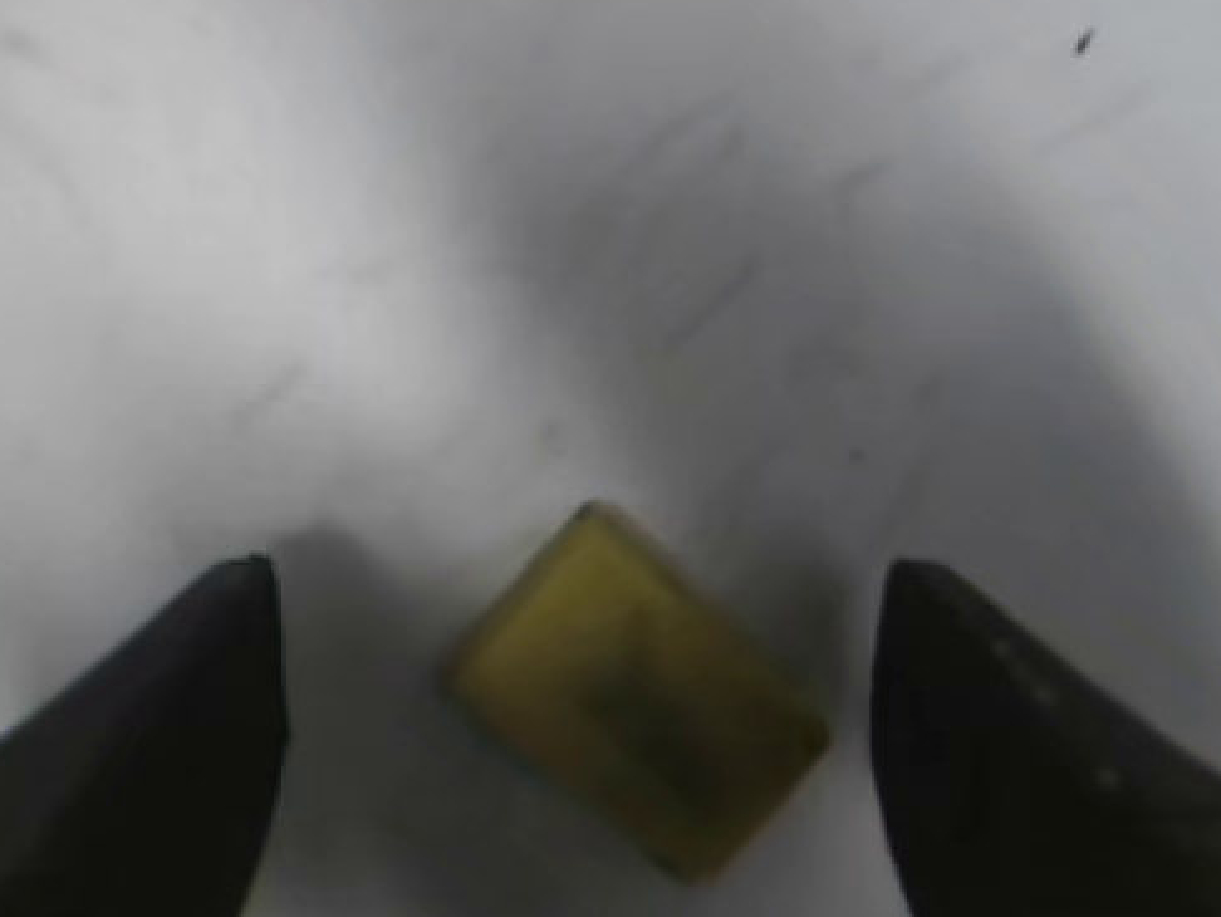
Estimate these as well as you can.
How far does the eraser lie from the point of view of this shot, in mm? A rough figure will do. 119mm.
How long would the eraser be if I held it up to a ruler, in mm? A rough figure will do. 34mm.
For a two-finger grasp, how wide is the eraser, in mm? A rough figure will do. 23mm.
